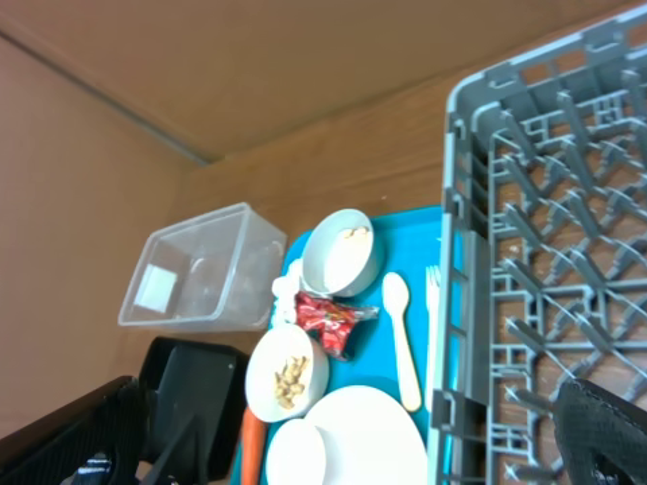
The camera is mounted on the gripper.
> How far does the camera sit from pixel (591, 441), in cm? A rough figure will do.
Around 8 cm.
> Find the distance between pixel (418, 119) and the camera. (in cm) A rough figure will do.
Looks like 64 cm.
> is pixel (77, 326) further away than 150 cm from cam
no
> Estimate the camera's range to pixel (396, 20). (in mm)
I'd estimate 582 mm.
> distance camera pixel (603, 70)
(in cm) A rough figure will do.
It's roughly 41 cm from the lens.
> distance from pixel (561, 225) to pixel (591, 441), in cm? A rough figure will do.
About 39 cm apart.
